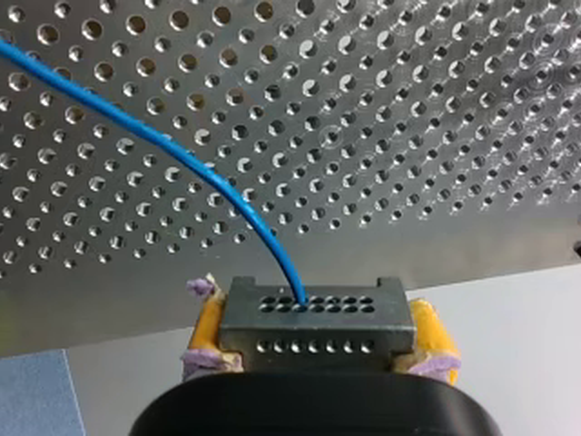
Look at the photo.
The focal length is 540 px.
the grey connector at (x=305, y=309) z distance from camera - 13 centimeters.
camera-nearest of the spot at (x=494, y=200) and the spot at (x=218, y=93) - The spot at (x=218, y=93).
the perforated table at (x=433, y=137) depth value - 32 centimeters.
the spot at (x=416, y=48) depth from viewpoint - 29 centimeters.
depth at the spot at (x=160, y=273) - 34 centimeters.
